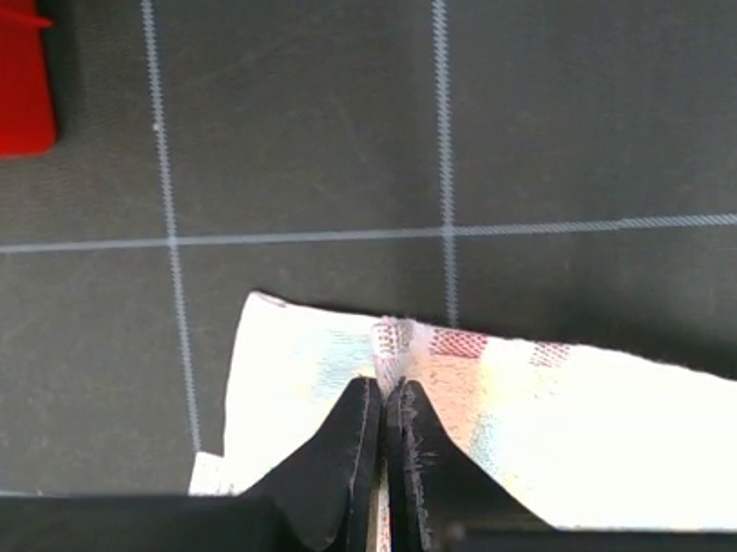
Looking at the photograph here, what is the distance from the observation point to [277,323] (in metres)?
0.254

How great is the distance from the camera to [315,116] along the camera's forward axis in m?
0.242

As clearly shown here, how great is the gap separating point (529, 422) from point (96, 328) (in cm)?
17.2

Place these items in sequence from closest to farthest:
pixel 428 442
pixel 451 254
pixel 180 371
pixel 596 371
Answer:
pixel 428 442 → pixel 596 371 → pixel 451 254 → pixel 180 371

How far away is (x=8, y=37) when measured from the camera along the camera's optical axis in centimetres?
24.2

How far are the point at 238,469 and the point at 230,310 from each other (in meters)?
0.060

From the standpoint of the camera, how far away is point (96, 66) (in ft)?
0.868

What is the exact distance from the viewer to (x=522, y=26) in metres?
0.218

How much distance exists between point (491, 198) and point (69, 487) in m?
0.216

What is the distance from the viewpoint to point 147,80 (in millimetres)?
259

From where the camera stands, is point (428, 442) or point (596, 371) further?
point (596, 371)

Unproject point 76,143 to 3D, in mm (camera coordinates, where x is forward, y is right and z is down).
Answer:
(272, -109, -49)

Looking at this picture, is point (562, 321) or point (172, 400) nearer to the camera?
point (562, 321)

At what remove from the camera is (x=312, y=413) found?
25.1 cm

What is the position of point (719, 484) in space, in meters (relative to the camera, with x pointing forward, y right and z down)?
(0.203, 0.105, 0.062)

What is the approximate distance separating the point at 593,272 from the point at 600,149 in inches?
1.50

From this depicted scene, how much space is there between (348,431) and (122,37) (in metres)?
0.205

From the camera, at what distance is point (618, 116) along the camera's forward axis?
0.213 meters

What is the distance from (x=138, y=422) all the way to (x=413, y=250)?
13.5 cm

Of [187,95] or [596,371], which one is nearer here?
[596,371]

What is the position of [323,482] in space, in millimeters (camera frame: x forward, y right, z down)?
(87, -6, 26)

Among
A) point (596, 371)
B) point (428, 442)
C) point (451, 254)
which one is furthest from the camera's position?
point (451, 254)

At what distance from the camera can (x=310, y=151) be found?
0.803 feet
